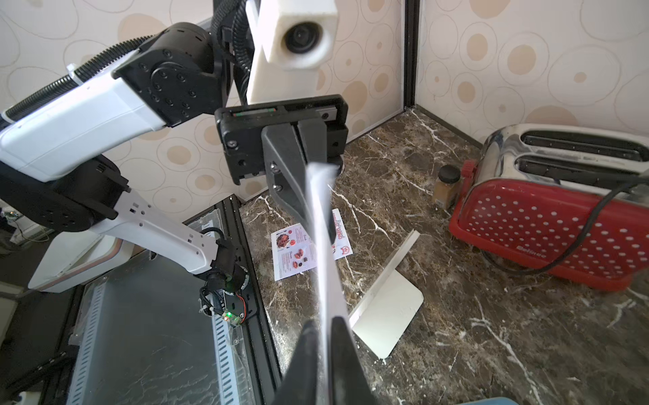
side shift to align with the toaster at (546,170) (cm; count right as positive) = +35
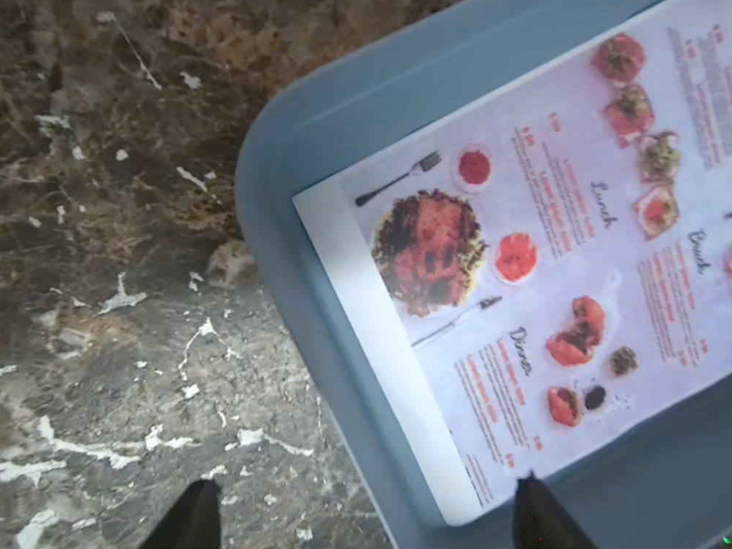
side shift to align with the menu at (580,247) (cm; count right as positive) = +8
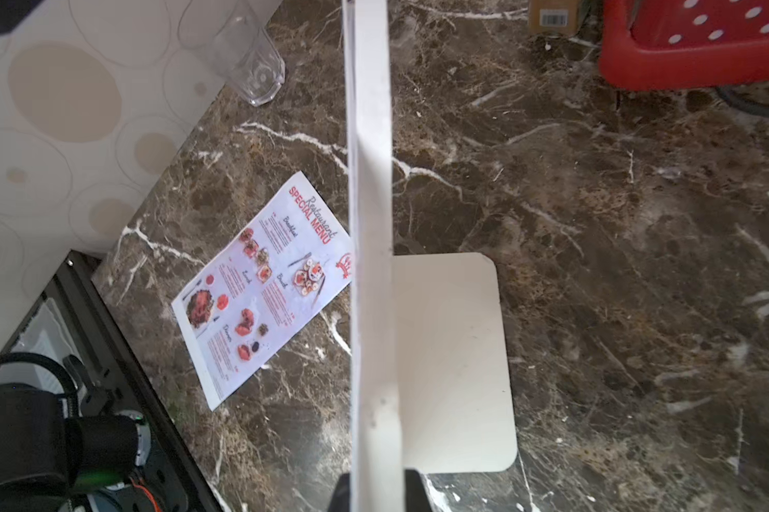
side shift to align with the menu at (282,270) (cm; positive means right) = -10
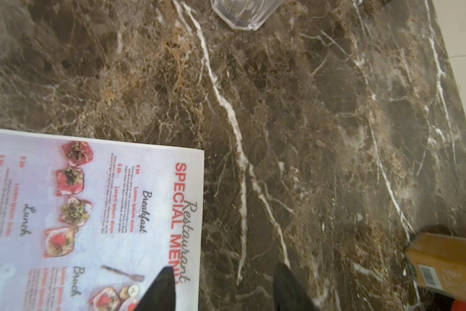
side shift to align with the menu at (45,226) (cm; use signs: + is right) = -11
